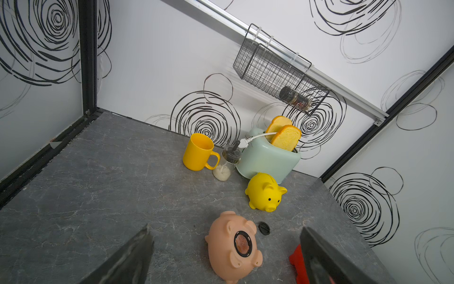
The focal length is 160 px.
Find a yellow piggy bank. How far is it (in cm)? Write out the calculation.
Position in the image: (264, 191)
Edge pixels: (252, 208), (274, 179)
Size in pixels = √((274 - 252)² + (208 - 179)²) = 36 px
Physical size ≈ 11.7 cm
Distance from the camera = focal length · physical size / size in pixels = 160 · 11.7 / 36 = 52.0 cm
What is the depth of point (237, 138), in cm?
76.4
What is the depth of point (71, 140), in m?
0.43
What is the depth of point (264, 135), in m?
0.59
